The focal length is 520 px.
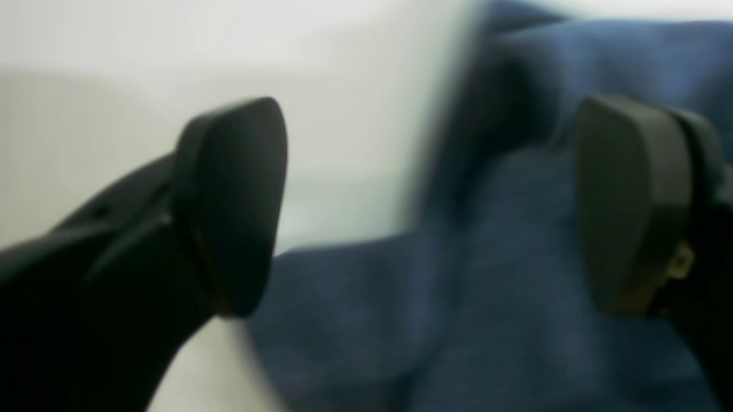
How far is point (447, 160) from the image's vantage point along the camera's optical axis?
16.0 cm

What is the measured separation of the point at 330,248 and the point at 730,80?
0.432 feet

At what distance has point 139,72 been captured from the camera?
0.186 meters

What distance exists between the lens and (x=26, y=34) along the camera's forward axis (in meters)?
0.192

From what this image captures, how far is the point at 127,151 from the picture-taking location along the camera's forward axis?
0.194 meters

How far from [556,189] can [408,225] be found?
0.166 feet

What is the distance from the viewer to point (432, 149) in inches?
6.52

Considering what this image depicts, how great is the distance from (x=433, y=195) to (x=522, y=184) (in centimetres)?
3.1

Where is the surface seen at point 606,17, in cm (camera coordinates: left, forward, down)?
(-7.2, 14.3, -5.7)

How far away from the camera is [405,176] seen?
0.561 feet

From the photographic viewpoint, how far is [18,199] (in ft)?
0.681

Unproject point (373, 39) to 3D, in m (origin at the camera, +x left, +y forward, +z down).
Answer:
(-0.003, 0.165, -0.054)

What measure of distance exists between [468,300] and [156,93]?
126 mm

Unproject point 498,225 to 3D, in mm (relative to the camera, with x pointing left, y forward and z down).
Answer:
(-37, 143, 6)

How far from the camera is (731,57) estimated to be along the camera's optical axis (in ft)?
0.404

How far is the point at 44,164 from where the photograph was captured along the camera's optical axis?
20.2 centimetres
